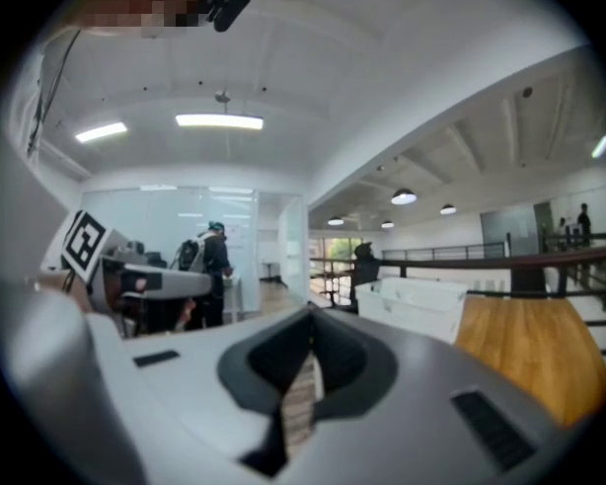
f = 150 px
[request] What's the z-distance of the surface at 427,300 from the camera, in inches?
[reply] 18.5 in
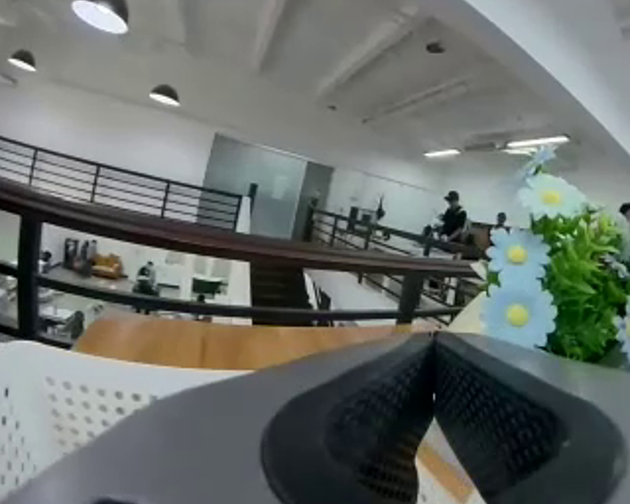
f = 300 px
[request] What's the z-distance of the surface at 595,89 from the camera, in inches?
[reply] 50.6 in
